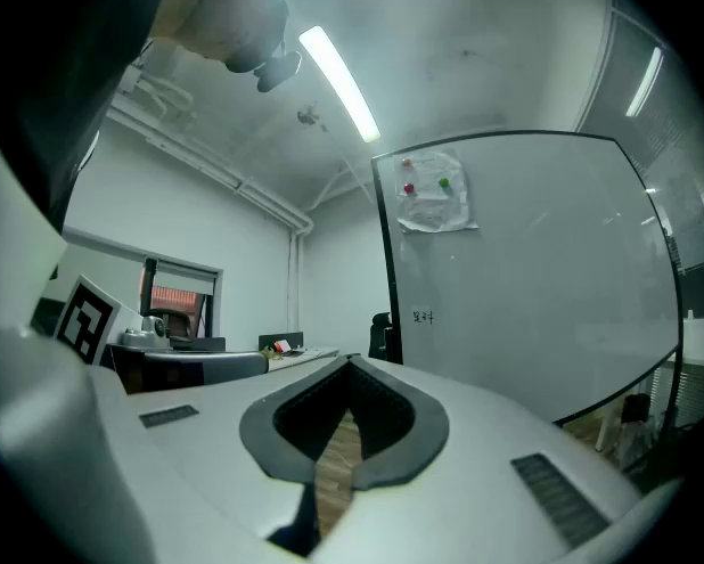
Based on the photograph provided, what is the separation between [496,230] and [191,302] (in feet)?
8.960

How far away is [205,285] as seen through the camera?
5.691 ft

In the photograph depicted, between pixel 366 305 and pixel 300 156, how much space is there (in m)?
2.548

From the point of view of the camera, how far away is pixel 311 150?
2202 millimetres

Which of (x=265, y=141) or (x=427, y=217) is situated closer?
(x=427, y=217)

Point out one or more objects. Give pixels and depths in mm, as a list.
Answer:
- red magnet (409, 188): 456 mm
- green magnet (443, 184): 416 mm

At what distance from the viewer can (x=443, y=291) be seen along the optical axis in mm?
387

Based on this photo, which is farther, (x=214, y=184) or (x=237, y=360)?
(x=214, y=184)

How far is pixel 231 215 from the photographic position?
2006 mm

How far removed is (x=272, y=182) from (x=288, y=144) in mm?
764

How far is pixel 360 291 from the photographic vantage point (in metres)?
2.558

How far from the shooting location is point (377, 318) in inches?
91.24

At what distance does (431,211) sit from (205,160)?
2.405 meters

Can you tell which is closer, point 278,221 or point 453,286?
point 453,286

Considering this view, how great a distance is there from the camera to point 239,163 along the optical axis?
6.653 feet

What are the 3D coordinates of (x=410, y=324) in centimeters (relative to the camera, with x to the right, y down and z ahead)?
(14.4, 10.4, 40.5)

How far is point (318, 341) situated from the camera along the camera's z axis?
2696mm

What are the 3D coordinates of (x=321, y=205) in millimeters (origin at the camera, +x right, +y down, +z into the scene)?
(-592, -1501, 3169)
